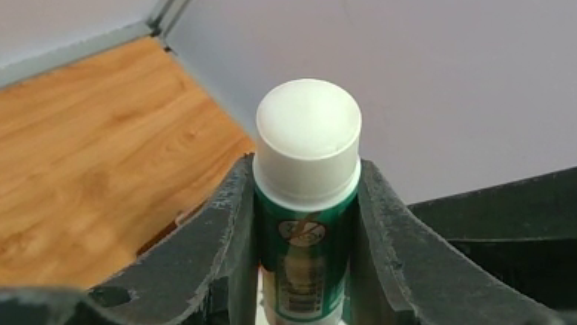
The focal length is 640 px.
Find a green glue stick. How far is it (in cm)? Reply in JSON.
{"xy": [309, 119], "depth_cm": 10.6}
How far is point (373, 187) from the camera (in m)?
0.123
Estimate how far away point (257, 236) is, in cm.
12.4
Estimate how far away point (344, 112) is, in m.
0.108
